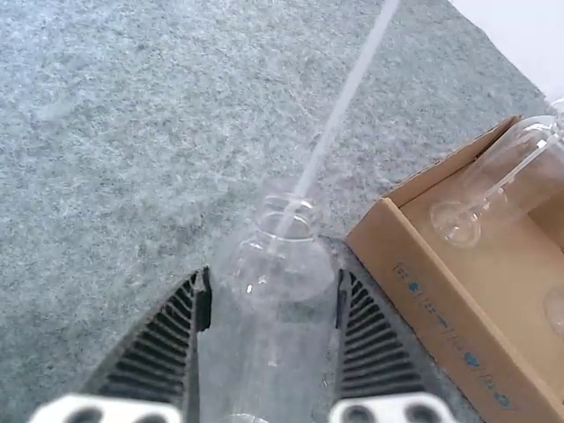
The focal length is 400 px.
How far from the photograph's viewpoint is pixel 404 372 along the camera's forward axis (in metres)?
0.087

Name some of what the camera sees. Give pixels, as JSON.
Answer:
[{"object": "clear bottle", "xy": [275, 345]}]

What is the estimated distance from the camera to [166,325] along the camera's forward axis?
104 mm

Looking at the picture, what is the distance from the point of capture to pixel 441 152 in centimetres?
31.6

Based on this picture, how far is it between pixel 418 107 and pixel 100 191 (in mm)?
256

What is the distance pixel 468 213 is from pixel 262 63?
193mm

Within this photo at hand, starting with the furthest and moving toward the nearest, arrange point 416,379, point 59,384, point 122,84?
point 122,84
point 59,384
point 416,379

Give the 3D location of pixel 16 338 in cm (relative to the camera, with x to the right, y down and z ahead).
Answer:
(-12.2, 6.0, 18.7)

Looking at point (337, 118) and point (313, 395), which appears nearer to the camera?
point (313, 395)

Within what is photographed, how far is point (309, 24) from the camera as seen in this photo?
0.365 m

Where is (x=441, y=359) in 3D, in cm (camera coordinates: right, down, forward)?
(9.1, 8.4, 22.4)

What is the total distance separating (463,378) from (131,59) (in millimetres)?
296

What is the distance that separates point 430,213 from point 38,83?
275 millimetres

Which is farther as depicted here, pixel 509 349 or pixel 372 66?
pixel 372 66

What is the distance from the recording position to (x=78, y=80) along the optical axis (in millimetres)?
269

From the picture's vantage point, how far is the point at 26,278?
0.660 feet

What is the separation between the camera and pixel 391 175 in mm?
290

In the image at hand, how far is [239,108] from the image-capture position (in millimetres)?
291
